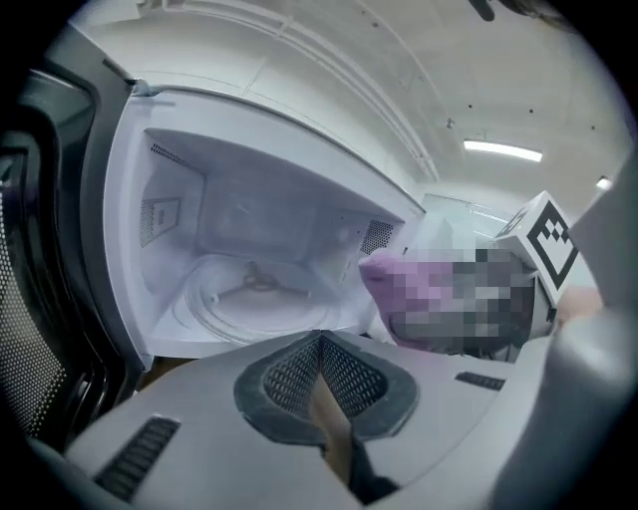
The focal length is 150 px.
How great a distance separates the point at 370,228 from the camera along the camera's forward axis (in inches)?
9.53

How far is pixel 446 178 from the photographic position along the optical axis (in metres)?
2.559

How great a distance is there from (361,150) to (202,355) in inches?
109.62

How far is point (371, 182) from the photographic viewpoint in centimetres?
13.8

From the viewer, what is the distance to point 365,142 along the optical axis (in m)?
2.045

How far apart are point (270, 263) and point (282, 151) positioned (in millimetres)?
302

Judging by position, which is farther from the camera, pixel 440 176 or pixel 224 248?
pixel 440 176

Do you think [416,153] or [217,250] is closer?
[217,250]

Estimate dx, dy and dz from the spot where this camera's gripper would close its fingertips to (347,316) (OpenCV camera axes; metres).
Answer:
(0.041, 0.048, 0.139)

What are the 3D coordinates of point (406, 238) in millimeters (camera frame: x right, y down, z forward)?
(130, -29, 205)

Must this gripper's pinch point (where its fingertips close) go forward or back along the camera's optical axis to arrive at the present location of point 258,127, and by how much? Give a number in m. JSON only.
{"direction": "back", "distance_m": 0.030}

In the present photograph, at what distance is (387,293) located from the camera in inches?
4.96

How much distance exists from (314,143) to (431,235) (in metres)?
0.204

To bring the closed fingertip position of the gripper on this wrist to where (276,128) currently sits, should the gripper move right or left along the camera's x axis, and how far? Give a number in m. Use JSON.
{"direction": "left", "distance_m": 0.038}

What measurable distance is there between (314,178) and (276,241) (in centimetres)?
29.2

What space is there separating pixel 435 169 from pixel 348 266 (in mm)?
3656

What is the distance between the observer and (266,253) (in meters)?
0.389

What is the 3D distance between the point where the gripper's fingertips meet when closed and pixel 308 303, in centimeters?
14.8

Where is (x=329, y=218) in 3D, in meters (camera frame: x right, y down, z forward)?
(0.025, -0.092, 0.345)

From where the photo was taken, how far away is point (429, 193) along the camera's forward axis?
2.888 m

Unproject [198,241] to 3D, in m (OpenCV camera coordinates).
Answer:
(-0.271, -0.037, 0.287)

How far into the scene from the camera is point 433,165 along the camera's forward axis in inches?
90.79

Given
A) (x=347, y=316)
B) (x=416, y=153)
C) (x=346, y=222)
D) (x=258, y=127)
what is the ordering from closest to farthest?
(x=258, y=127)
(x=347, y=316)
(x=346, y=222)
(x=416, y=153)

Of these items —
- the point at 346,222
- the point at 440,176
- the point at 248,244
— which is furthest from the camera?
the point at 440,176

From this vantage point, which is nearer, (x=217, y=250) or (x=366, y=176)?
(x=366, y=176)

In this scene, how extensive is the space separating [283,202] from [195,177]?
19.8 centimetres

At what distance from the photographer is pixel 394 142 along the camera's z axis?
2339mm
